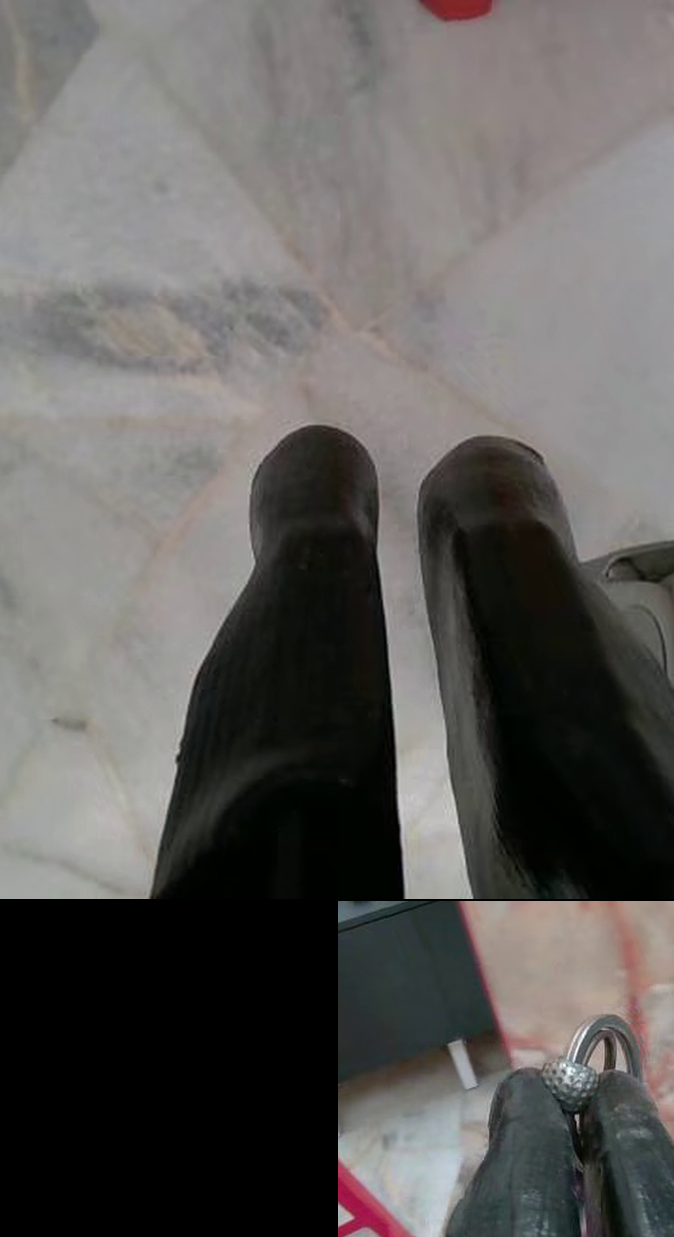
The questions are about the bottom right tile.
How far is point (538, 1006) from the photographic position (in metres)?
0.457

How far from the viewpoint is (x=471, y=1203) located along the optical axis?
62 mm

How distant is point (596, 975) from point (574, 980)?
2.3cm

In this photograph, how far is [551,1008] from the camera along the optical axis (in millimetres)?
462

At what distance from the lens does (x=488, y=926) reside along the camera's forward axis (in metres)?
0.411

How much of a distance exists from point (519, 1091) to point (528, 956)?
366mm

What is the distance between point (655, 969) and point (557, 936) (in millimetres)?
113

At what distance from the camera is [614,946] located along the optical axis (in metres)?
0.454

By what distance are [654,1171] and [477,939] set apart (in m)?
0.373

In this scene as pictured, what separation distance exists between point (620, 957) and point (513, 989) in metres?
0.108

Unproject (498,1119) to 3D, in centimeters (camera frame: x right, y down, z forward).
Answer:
(-0.1, 0.8, 7.8)

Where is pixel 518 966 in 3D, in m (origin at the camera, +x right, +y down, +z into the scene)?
(0.011, -0.089, 0.434)

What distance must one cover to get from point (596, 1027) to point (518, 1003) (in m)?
0.353

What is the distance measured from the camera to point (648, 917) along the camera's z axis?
0.451m

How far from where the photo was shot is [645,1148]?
0.065m

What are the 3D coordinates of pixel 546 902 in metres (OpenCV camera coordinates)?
(0.034, -0.139, 0.416)

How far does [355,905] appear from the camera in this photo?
3.417 feet

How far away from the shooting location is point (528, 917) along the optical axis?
41.6 centimetres
